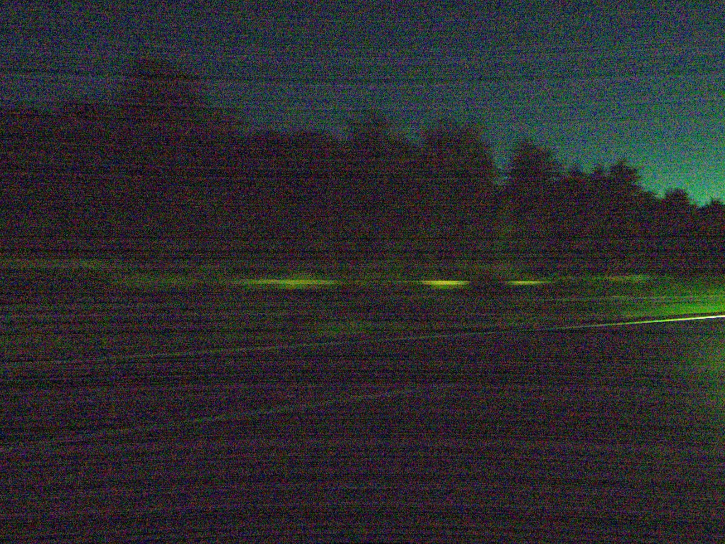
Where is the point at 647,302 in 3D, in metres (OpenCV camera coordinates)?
(12.47, 1.29, 19.30)

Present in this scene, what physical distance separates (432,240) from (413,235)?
276cm

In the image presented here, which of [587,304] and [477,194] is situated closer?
[587,304]

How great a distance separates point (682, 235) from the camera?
256ft

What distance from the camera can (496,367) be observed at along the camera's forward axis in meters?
7.38

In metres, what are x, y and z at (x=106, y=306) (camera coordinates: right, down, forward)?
(-5.47, 0.71, 9.63)

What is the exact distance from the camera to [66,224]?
2868cm

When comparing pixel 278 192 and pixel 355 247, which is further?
pixel 355 247

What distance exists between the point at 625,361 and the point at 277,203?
103 ft

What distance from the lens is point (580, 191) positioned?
5669 cm

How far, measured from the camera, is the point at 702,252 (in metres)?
73.0

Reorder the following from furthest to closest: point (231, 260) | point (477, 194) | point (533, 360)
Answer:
1. point (477, 194)
2. point (231, 260)
3. point (533, 360)

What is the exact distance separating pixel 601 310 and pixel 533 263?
1387 inches

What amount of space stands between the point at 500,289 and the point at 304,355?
9931 mm

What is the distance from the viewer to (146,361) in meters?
7.49

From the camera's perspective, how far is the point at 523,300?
1569cm

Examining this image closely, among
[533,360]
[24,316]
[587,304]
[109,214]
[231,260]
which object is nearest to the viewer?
[533,360]

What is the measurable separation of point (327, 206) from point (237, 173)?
27.2 feet

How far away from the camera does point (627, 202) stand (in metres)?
64.7

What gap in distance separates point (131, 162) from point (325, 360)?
99.0 ft

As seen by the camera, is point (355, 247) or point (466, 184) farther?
point (466, 184)

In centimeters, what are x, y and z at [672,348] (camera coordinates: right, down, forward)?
(667, 159, 950)

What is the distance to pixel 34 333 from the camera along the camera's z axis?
335 inches
